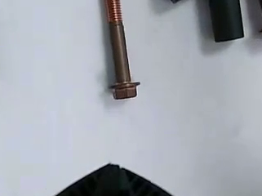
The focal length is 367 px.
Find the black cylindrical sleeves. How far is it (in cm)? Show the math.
Position in the image: (226, 9)
Edge pixels: (211, 13), (240, 8)
Size in pixels = sqrt((240 - 211)^2 + (13 - 8)^2) = 29 px
Actual size ≈ 1.7 cm
Distance = focal length * actual size / size in pixels = 367 * 1.7 / 29 = 21.5 cm
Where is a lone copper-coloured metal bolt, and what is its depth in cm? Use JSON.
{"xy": [119, 33], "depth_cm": 22.9}
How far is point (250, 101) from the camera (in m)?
0.241
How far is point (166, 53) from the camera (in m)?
0.235
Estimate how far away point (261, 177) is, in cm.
25.0
